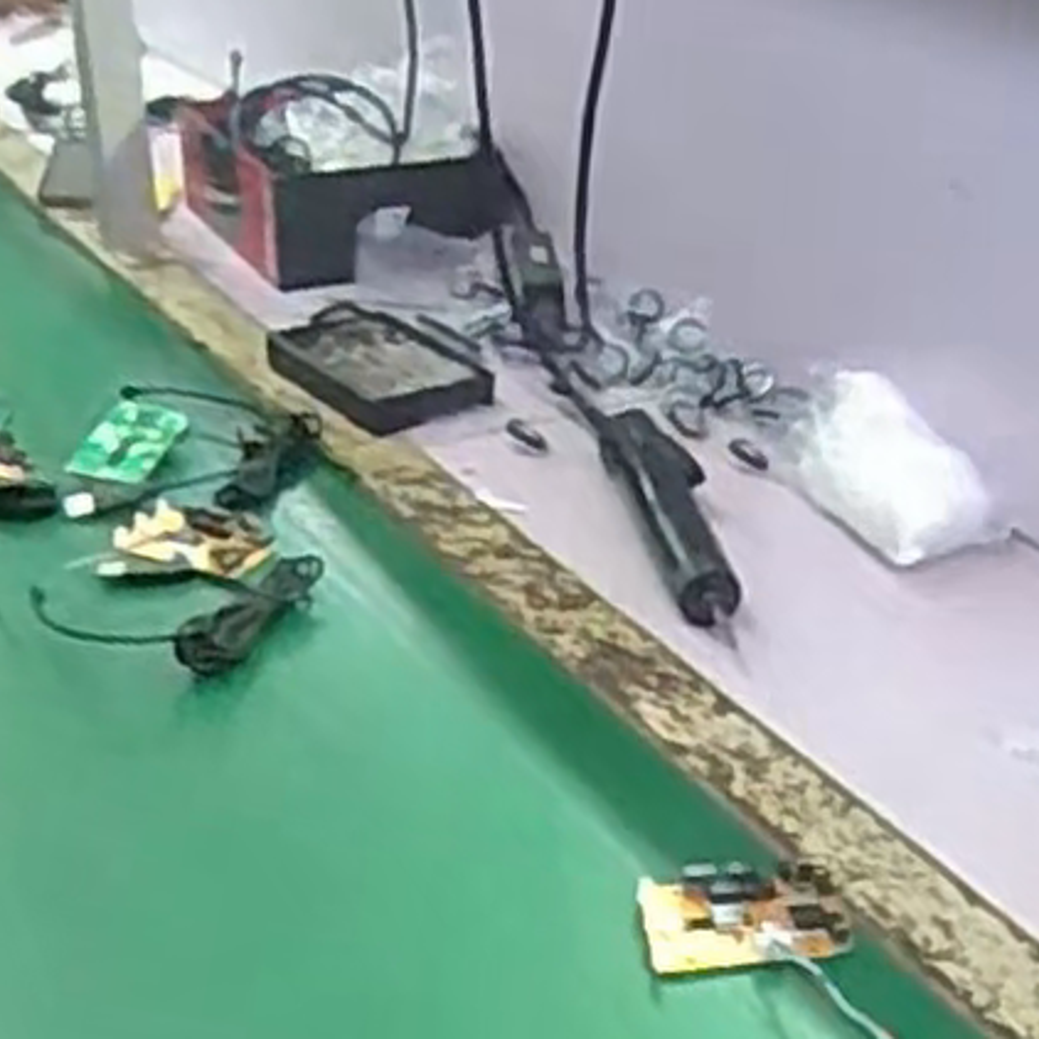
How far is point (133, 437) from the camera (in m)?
0.981
